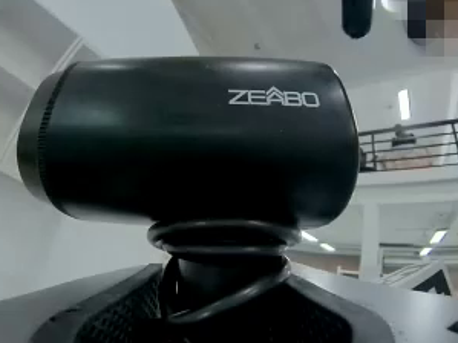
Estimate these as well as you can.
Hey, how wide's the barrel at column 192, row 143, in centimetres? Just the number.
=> 6.9
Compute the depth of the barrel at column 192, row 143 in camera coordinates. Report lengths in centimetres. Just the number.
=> 8.3
